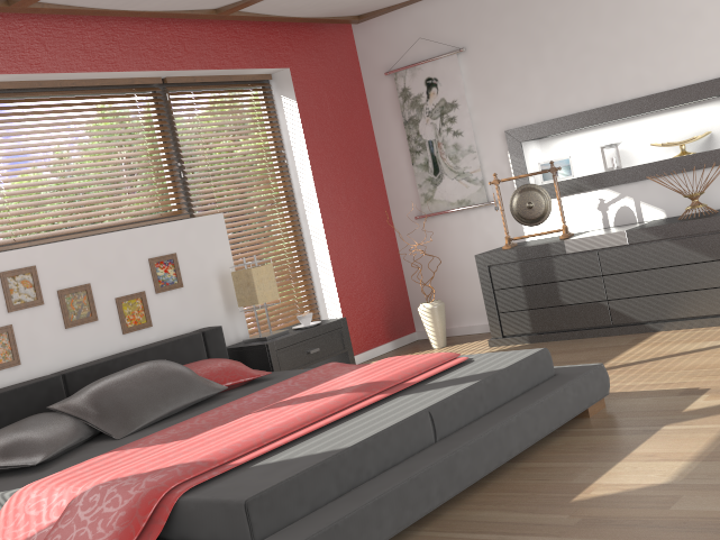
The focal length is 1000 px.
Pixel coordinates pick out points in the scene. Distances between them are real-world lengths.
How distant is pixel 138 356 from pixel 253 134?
2164 mm

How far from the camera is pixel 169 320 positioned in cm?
560

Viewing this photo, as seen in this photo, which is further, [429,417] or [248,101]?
[248,101]

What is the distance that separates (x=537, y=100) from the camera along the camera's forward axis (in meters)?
6.59

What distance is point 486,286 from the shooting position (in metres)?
6.43

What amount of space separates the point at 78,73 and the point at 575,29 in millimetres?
3096

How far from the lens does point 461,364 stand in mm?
4241

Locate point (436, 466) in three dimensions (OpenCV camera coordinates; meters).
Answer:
(0.25, 0.64, 3.24)

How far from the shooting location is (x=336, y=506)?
9.77 feet

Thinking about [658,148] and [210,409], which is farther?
[658,148]

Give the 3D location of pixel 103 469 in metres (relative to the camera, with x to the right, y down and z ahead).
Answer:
(-0.89, 0.69, 3.49)

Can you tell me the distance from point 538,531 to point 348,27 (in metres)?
5.16

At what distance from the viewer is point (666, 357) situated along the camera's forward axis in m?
5.00

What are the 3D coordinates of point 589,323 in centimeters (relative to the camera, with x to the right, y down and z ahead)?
(139, 33, 603)

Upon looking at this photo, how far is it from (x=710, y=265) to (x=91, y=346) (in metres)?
3.38

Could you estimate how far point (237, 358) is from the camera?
5720 mm

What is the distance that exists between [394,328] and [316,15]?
2330 millimetres

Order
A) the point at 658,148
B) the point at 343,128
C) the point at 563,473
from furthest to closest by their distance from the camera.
the point at 343,128 > the point at 658,148 > the point at 563,473

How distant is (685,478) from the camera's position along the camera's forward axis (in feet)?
10.3

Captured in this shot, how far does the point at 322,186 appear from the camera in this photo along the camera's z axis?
22.7 feet

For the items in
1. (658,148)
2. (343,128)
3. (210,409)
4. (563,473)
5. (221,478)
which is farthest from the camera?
(343,128)

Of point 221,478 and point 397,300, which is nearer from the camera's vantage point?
point 221,478

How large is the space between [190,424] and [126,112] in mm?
2582
